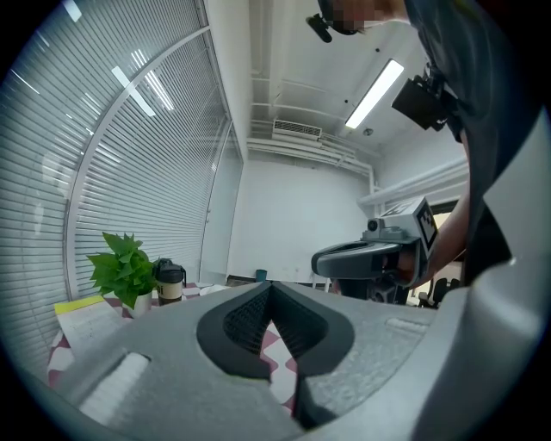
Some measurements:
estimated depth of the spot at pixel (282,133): 85.7 in
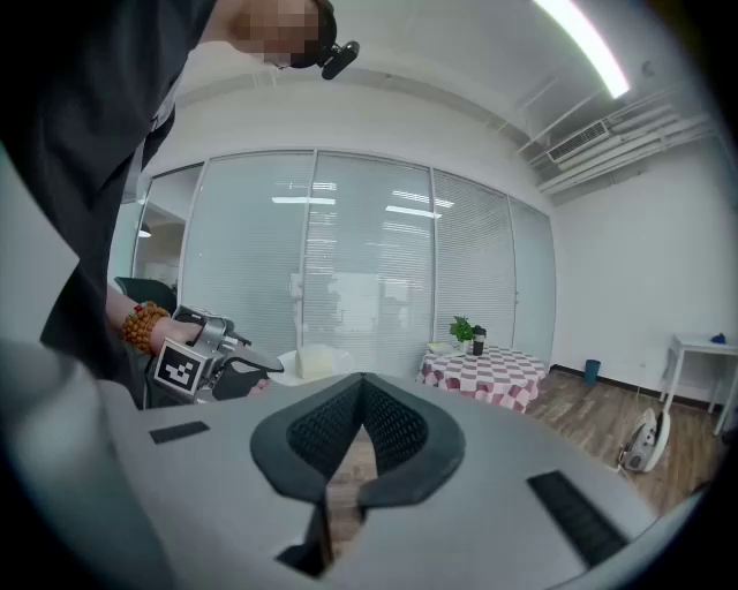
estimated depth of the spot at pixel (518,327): 64.0 in
